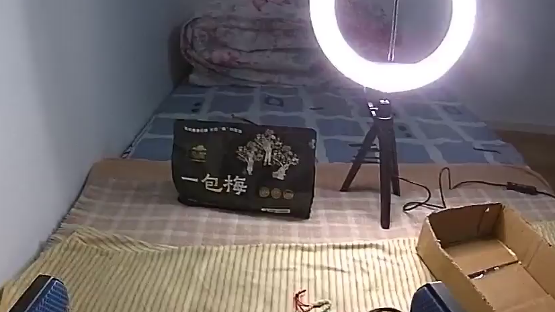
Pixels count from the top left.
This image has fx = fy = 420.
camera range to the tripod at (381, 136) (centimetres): 64.6
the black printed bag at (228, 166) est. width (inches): 5.8
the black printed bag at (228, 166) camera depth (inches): 26.8
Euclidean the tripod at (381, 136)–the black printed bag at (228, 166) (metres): 0.256
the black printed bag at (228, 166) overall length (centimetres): 24.0
